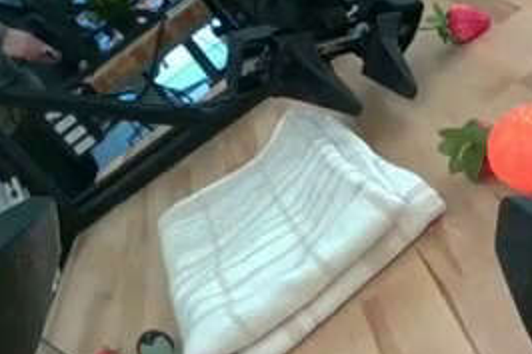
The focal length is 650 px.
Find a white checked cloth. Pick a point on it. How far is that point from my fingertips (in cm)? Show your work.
Where the fingertips would meet: pixel (298, 223), depth ~ 10.9 cm
White checked cloth: pixel (293, 229), depth ~ 44.3 cm
Ahead = object depth - fingertip depth = 44.3 - 10.9 = 33.4 cm
Right of the fingertips ~ 2.9 cm
Down from the fingertips ~ 6.1 cm
Straight-line distance = sqrt(ahead**2 + right**2 + down**2) = sqrt(33.4**2 + 2.9**2 + 6.1**2) = 34.1 cm
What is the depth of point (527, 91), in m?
0.44
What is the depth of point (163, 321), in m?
0.51
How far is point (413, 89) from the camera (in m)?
0.51
